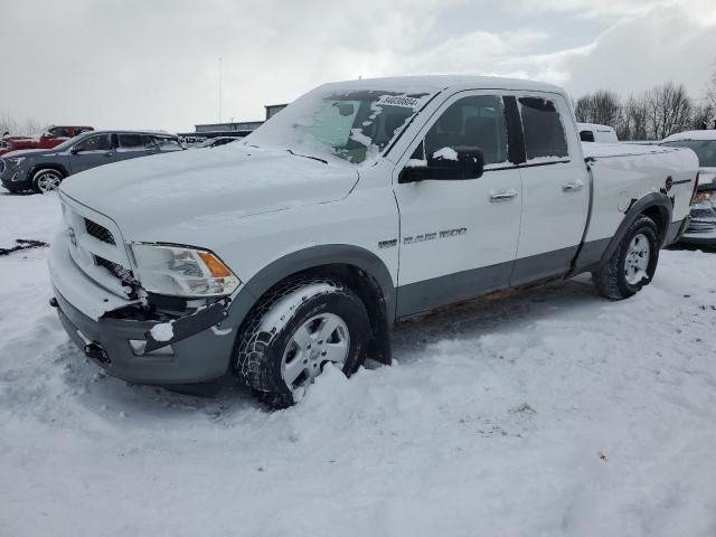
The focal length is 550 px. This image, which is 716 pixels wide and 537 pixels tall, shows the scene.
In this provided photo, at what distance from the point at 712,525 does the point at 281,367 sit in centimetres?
199

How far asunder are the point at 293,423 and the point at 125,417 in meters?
0.90

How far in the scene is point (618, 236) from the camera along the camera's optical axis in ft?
15.5

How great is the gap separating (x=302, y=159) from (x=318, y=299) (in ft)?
3.26

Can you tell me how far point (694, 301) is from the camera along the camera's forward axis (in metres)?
4.98

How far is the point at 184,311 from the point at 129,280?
0.32 m

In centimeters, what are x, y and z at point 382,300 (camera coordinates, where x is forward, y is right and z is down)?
(326, 14, 19)

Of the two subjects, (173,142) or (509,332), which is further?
(173,142)

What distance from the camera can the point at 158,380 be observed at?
2.66m

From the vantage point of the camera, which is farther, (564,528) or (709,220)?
(709,220)

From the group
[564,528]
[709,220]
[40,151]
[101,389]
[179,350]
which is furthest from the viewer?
[40,151]

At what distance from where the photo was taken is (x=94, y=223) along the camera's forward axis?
2.86 metres

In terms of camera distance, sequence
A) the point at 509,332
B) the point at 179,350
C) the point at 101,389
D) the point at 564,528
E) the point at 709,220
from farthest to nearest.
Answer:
the point at 709,220 > the point at 509,332 > the point at 101,389 > the point at 179,350 > the point at 564,528

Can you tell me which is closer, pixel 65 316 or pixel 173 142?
pixel 65 316

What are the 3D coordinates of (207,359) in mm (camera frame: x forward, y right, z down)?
(2662, -725, 439)

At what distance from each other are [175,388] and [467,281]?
6.41 feet

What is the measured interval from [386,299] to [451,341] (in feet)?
3.08

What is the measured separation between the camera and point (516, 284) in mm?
4090

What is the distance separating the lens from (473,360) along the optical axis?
12.1 feet

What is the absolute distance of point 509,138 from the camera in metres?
3.85

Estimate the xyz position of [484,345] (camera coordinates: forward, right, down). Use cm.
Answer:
(391, 90, 54)

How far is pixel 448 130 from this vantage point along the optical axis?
3537 mm

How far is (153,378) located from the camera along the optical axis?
2646 mm
